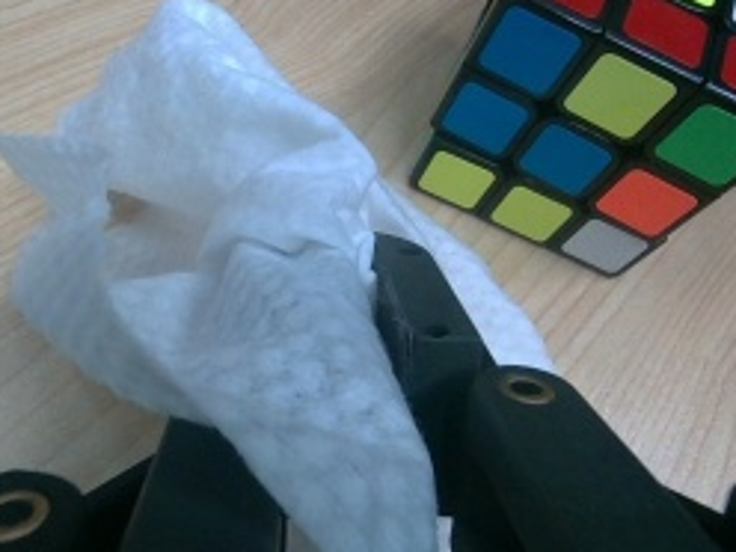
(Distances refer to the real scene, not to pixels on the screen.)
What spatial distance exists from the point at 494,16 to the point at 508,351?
0.194 ft

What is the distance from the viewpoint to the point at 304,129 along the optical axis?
84mm

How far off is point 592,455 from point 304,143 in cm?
4.9

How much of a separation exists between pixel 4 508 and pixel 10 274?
7.6 centimetres

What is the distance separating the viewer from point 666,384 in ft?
0.51

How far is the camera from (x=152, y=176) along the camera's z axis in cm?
8.5

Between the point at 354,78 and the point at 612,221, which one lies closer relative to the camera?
the point at 612,221

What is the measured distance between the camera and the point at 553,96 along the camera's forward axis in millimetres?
125

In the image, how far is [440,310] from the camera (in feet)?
0.27

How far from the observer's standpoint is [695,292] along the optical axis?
0.17 metres

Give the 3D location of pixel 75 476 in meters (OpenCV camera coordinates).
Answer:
(-0.051, 0.035, 0.107)

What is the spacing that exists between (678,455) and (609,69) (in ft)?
0.27

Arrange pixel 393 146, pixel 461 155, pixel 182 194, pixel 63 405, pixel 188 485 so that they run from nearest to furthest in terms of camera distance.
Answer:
pixel 188 485
pixel 182 194
pixel 63 405
pixel 461 155
pixel 393 146

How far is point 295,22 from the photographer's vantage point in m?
0.17

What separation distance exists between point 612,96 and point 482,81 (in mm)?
23

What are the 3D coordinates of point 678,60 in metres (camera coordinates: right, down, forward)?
(0.051, -0.036, 0.114)

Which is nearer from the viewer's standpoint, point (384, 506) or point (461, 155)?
point (384, 506)

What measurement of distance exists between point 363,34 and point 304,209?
0.12 meters

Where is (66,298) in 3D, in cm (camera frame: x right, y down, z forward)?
(-4.0, 0.3, 8.1)

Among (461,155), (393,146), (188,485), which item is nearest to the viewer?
(188,485)

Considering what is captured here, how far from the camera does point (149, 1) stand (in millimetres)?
164

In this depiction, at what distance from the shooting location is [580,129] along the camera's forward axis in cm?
12.9
